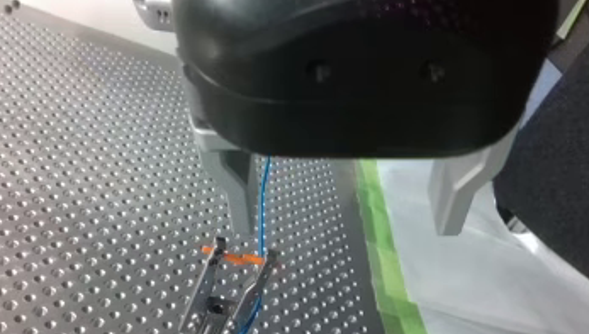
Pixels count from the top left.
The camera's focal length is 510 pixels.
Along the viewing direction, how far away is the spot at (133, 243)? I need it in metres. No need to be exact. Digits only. 0.46
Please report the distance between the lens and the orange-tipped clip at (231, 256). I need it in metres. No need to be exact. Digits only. 0.25
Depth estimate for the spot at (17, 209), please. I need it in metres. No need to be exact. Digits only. 0.45
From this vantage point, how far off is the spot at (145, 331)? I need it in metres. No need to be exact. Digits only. 0.39
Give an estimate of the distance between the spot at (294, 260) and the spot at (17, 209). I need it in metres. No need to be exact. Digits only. 0.26
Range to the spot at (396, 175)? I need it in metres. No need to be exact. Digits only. 0.80
